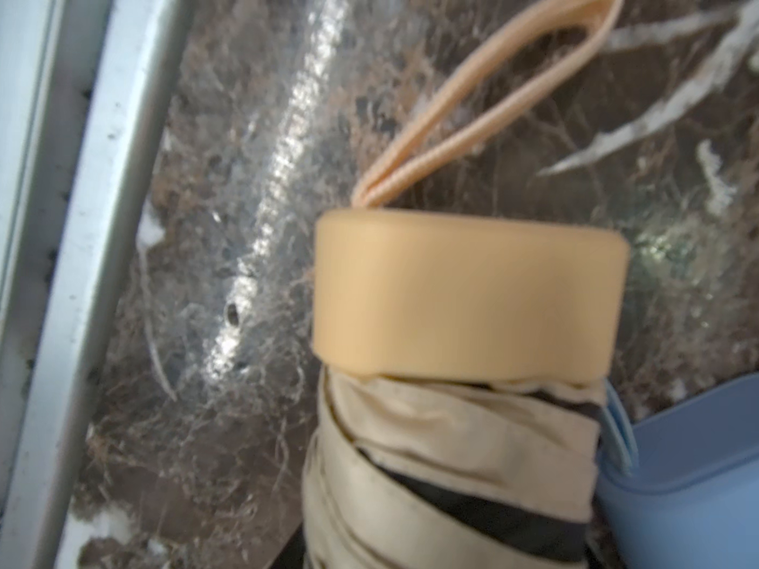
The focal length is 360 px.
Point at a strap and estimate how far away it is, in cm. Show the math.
Position in the image: (527, 28)
Endpoints: (458, 67), (505, 125)
Apparent size = √((505 − 458)² + (125 − 67)²) = 75 px
Physical size ≈ 1.4 cm
Distance = focal length × physical size / apparent size = 360 × 1.4 / 75 = 6.7 cm
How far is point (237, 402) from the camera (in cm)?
8.7
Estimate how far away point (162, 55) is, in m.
0.069
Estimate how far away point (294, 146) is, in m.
0.074
